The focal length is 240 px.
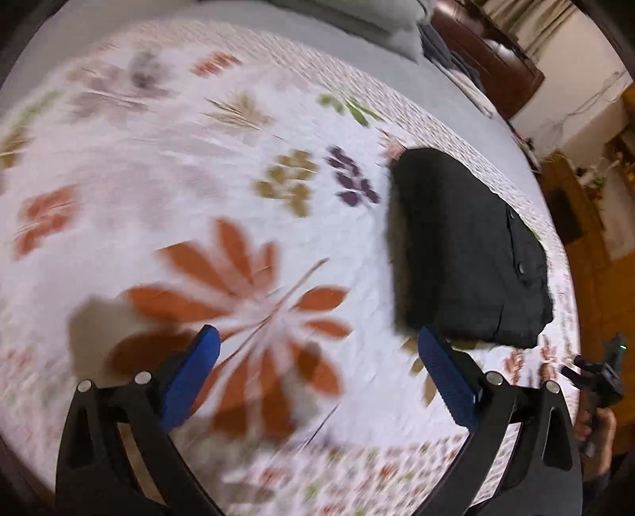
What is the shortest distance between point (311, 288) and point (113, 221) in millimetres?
162

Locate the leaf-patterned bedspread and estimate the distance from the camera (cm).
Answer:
(246, 166), 20.1 cm

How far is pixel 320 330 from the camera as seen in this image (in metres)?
0.17

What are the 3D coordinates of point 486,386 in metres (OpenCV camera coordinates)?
(0.059, 0.044, 0.062)

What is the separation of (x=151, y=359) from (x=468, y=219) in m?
0.30

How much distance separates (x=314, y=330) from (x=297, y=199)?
0.11 metres

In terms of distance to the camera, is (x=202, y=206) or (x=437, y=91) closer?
(x=202, y=206)

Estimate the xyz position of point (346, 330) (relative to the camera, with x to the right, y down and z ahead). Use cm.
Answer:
(2.1, 5.3, 18.1)

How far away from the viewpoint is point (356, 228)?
23.0 centimetres

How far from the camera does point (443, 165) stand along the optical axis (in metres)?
0.25

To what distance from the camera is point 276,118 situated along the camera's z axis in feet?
0.80

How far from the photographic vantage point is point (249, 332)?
149 mm

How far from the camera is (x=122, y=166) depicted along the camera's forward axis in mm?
143

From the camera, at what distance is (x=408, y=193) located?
262 millimetres

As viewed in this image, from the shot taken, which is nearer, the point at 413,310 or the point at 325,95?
the point at 413,310

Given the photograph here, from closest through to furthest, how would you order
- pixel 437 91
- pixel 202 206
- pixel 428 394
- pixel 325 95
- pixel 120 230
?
pixel 120 230
pixel 202 206
pixel 428 394
pixel 325 95
pixel 437 91

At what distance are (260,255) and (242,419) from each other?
0.377 ft

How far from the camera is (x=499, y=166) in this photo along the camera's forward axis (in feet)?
1.85
